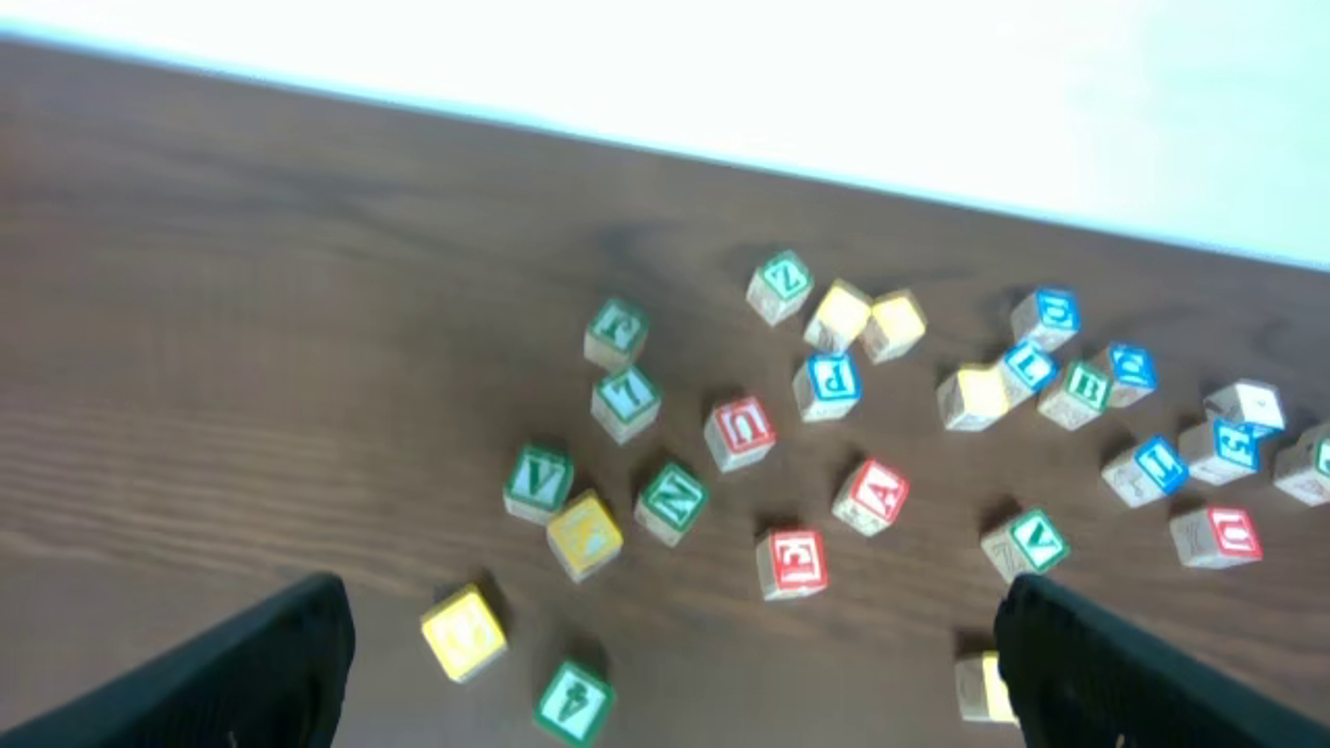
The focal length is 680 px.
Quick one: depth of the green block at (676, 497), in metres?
0.37 m

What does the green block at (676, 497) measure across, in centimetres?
3 cm

